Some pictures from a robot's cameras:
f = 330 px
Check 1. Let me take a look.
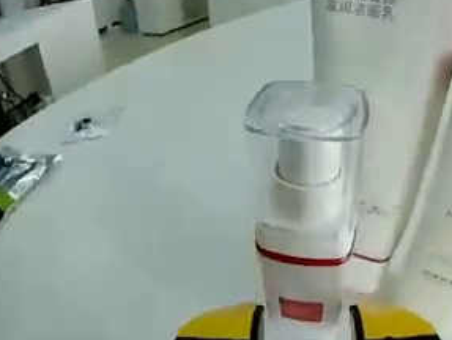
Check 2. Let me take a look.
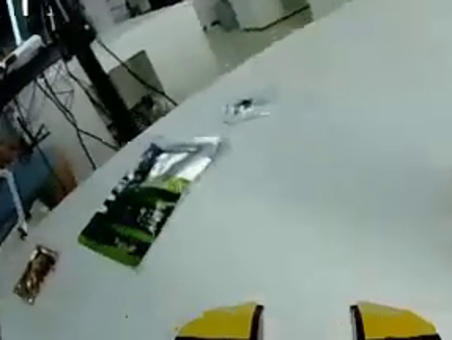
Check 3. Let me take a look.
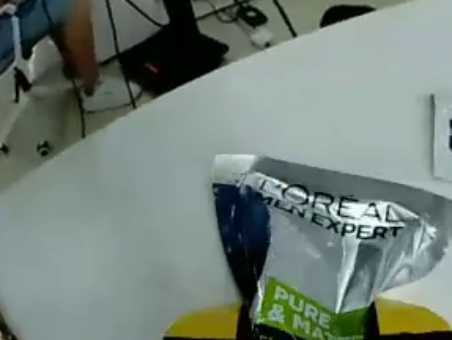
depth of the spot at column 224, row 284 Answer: 133mm
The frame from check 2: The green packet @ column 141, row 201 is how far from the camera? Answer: 314mm
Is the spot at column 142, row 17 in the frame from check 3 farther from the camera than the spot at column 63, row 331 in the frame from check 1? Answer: yes
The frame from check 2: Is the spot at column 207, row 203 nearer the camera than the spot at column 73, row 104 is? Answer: yes
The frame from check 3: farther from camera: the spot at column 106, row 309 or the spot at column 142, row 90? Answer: the spot at column 142, row 90
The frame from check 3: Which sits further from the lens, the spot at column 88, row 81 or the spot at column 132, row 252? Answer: the spot at column 88, row 81
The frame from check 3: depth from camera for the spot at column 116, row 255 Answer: 151mm
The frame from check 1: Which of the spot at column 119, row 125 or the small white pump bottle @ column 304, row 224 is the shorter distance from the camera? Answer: the small white pump bottle @ column 304, row 224
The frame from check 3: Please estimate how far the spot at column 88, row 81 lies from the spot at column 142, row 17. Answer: 401mm
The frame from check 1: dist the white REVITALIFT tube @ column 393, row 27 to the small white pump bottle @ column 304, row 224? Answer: 62mm
